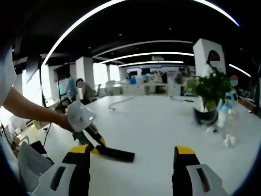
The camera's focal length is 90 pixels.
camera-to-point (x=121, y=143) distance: 339 millimetres.
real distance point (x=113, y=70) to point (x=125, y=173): 4713 millimetres.
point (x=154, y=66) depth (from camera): 4024 millimetres.
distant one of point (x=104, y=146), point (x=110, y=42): Point (x=110, y=42).
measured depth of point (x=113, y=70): 4320 millimetres.
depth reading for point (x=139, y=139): 359 millimetres.
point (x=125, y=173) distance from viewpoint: 203 millimetres.
